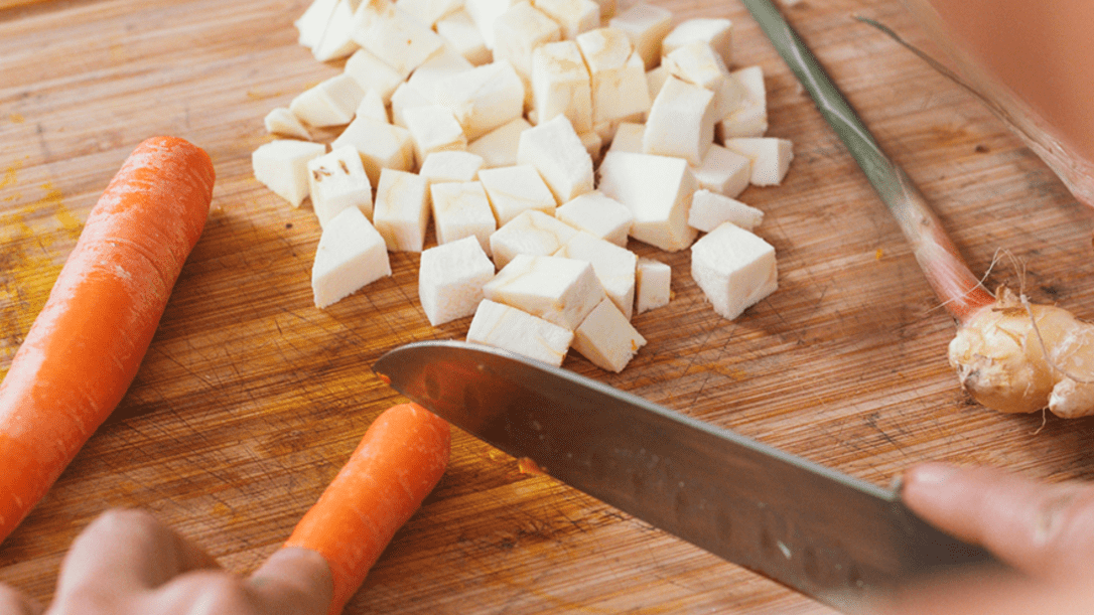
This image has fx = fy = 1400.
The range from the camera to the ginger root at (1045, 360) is 41.9 centimetres.
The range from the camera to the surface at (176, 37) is 56.7 centimetres.
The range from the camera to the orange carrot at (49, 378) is 41.0 centimetres.
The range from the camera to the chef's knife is 38.6 centimetres.
